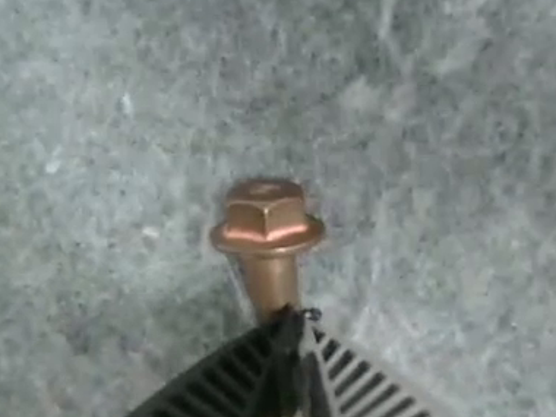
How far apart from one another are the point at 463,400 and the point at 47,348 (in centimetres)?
9.0

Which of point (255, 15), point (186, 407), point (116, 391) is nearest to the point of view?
point (186, 407)

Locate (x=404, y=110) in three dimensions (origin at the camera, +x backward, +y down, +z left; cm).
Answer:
(-12.0, -1.8, -2.3)

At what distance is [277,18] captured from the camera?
121 millimetres

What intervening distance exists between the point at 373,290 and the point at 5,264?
7.9cm

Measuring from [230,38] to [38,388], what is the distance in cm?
8.8

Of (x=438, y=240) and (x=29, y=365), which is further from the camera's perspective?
(x=29, y=365)

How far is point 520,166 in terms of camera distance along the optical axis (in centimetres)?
11.7

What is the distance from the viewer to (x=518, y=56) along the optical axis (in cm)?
11.3

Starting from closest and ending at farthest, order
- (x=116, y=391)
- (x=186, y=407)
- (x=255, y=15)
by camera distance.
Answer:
(x=186, y=407) < (x=255, y=15) < (x=116, y=391)

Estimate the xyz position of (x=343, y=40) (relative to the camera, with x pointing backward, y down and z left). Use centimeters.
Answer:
(-11.9, -3.0, -1.2)

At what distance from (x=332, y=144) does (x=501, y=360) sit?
0.054 meters

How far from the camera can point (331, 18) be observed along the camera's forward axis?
119 mm

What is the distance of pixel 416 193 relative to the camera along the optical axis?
0.402 ft

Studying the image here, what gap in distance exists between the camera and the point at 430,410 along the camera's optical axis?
0.095m

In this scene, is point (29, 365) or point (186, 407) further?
point (29, 365)

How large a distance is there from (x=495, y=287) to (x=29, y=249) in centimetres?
9.6

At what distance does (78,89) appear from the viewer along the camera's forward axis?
13.2cm

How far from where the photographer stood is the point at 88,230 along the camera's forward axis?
0.139 meters

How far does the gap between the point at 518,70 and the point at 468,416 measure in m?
0.068

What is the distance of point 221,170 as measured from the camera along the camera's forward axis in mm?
130

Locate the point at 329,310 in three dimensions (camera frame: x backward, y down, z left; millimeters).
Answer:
(-132, 21, -10)
